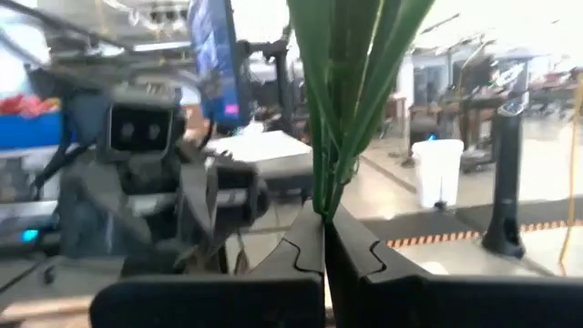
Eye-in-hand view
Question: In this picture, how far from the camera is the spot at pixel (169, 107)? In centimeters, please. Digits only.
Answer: 23.7

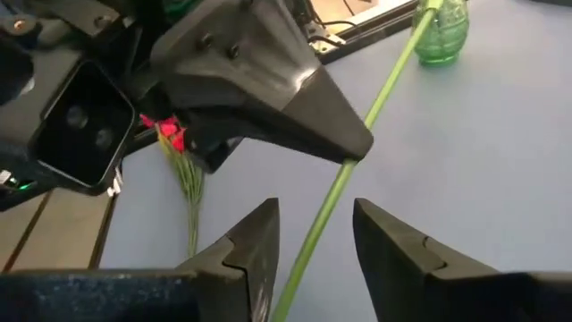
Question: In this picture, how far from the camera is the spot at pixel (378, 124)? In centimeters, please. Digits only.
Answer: 36.5

